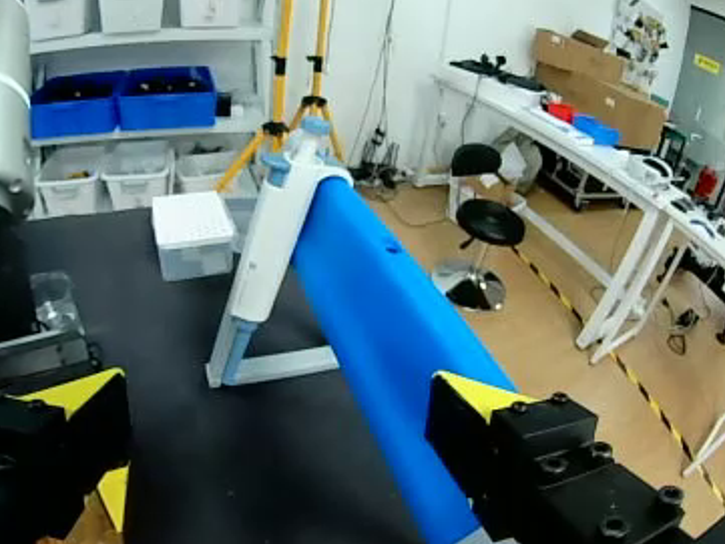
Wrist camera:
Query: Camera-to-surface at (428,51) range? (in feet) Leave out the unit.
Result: 8.1
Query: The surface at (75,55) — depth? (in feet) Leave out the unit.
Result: 5.2
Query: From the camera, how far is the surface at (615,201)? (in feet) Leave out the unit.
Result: 10.5
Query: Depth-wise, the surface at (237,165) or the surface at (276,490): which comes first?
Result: surface at (276,490)
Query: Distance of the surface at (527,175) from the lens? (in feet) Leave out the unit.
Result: 9.3
